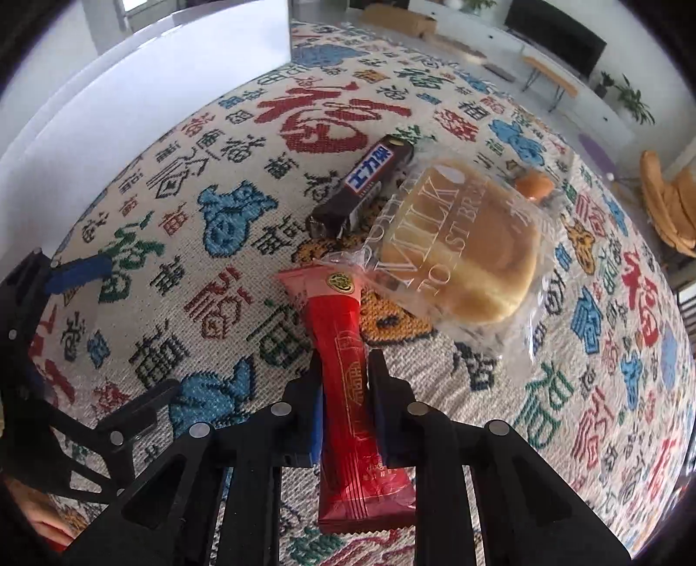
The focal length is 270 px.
Operator: Is it the case that the spot at pixel (560, 289) is closer to the camera than the spot at pixel (301, 416)?
Robot: no
Operator: Tell me: the spot at pixel (308, 217) or the spot at pixel (358, 144), which is nearer the camera?
Robot: the spot at pixel (308, 217)
Operator: Is the spot at pixel (434, 439) more remote from the camera than the spot at pixel (391, 379)?
Robot: no
Operator: Estimate depth: the spot at pixel (232, 142).
Robot: about 6.6 inches
Operator: What is the direct line distance between the spot at pixel (308, 217) and the spot at pixel (391, 379)?
Robot: about 3.9 inches
